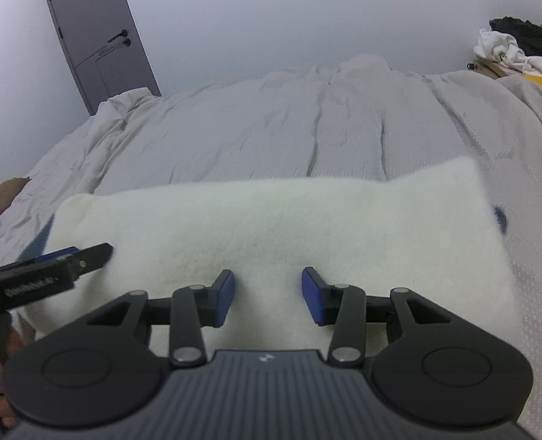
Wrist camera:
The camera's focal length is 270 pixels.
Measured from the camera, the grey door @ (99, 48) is 1273 mm away.
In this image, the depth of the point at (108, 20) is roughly 1112 mm.
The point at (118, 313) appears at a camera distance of 76 mm.
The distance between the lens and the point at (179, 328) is 69 mm.
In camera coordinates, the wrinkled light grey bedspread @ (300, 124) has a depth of 409 mm.
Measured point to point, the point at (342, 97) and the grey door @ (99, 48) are 1768 mm apart.
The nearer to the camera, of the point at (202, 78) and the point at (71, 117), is the point at (202, 78).
